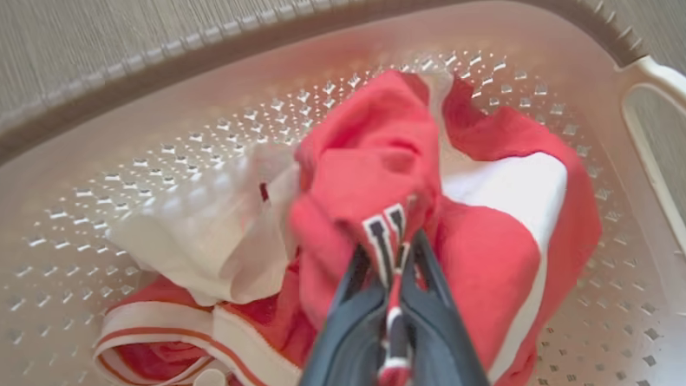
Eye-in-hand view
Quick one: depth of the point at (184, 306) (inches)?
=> 9.6 inches.
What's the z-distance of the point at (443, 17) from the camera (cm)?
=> 16.6 centimetres.
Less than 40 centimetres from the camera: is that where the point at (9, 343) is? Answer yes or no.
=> Yes.
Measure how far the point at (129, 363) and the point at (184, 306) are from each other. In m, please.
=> 0.038 metres.
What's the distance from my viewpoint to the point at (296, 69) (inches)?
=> 6.8 inches.
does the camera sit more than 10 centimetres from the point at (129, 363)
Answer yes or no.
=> Yes.
